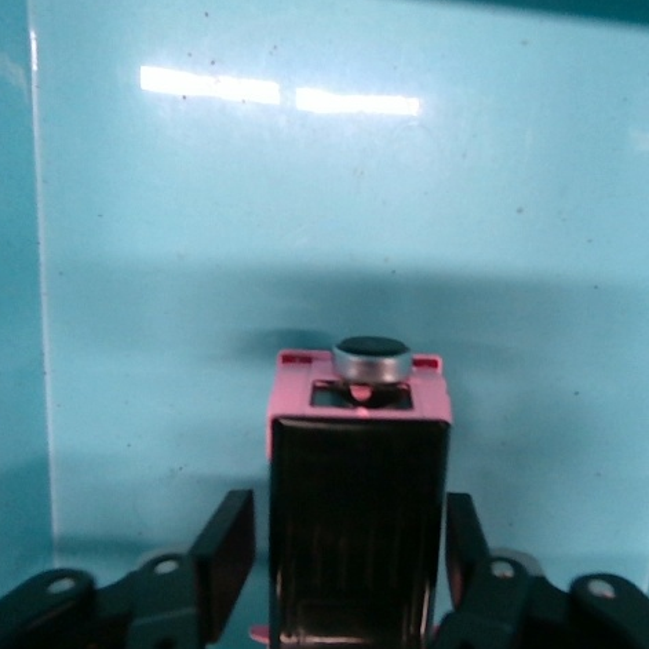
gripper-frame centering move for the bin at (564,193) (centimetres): right 6.7 and up 10.1
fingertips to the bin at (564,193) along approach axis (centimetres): 1.8
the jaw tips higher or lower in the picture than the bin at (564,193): lower
